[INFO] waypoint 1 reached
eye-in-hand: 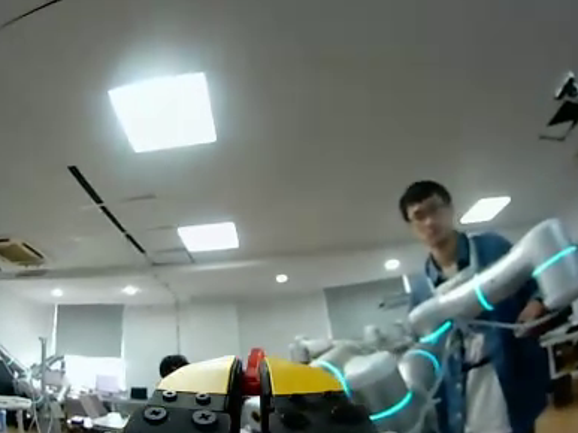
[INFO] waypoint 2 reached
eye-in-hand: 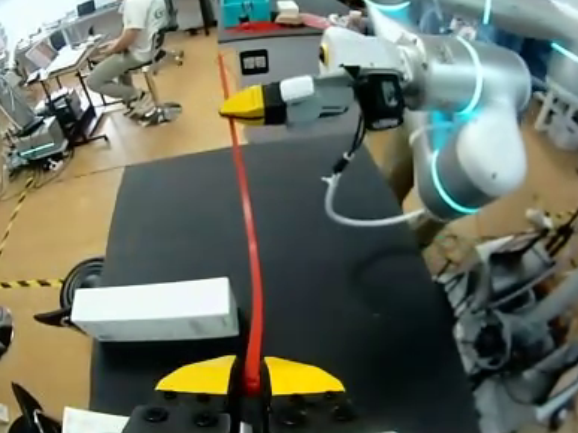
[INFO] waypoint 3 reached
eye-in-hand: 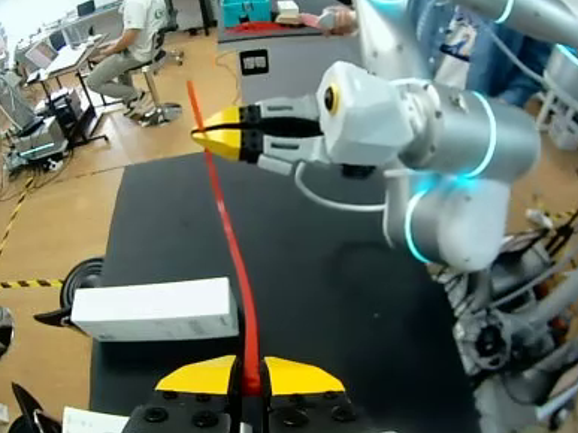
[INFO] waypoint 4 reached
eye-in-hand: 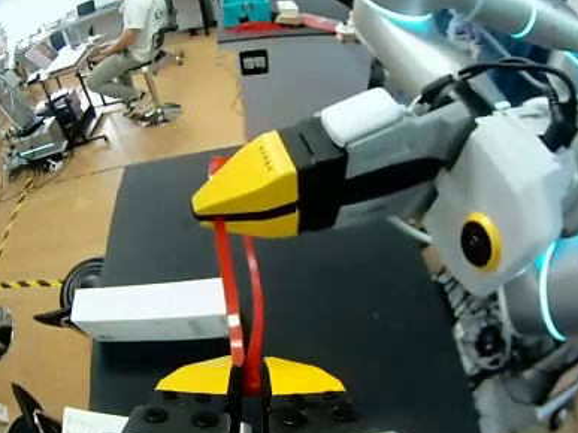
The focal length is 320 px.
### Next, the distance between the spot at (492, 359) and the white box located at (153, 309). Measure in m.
1.30m.

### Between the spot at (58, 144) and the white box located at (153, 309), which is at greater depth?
The spot at (58, 144).

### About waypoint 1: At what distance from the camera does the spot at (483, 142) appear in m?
2.57m.

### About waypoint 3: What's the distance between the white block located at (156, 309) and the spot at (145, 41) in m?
2.00m.

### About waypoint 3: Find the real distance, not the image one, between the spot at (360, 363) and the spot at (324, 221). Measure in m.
0.31m.

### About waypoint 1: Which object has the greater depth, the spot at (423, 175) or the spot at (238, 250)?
The spot at (238, 250).

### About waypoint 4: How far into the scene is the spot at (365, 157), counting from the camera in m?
0.13m.

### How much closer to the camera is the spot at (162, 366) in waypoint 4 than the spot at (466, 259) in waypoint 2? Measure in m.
0.72m.

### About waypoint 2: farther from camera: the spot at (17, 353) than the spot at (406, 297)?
Yes.

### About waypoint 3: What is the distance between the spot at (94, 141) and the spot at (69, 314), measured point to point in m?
2.10m.

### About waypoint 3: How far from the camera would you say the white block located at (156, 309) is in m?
0.44m.

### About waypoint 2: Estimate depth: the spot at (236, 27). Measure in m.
1.59m.

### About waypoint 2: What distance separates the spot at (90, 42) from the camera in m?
1.91m.

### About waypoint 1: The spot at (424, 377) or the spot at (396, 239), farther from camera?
The spot at (396, 239).

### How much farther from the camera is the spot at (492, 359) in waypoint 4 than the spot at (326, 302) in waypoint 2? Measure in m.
0.45m.

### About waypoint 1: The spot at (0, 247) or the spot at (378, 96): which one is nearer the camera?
The spot at (378, 96).

